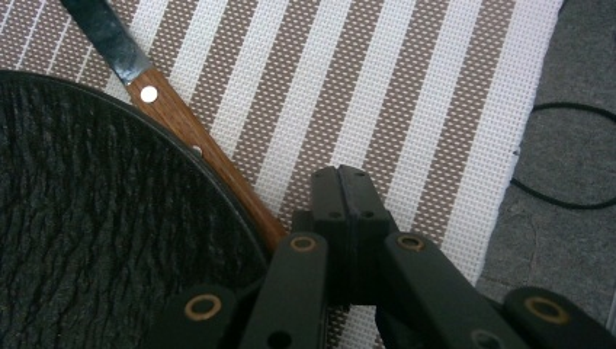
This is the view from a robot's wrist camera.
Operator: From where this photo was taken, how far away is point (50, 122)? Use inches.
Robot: 3.9 inches from the camera.
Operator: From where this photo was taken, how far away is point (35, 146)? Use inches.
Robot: 4.0 inches from the camera.
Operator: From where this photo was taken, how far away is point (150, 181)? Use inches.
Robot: 3.8 inches from the camera.
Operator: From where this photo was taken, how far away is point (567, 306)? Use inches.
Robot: 2.1 inches from the camera.
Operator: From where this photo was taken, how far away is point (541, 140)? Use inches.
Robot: 26.3 inches from the camera.
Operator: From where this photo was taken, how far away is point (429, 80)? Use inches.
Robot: 4.4 inches from the camera.
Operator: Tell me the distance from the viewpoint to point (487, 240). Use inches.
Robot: It's about 4.2 inches away.
